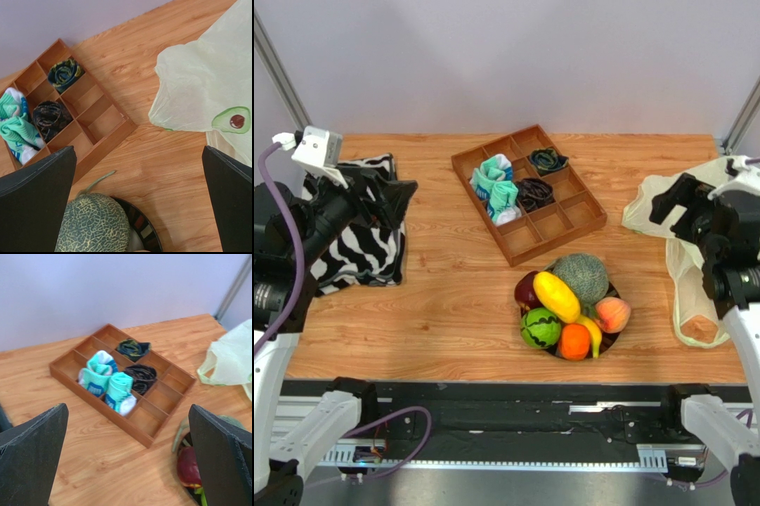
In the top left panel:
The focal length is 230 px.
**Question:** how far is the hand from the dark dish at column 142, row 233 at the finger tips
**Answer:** 27.1 cm.

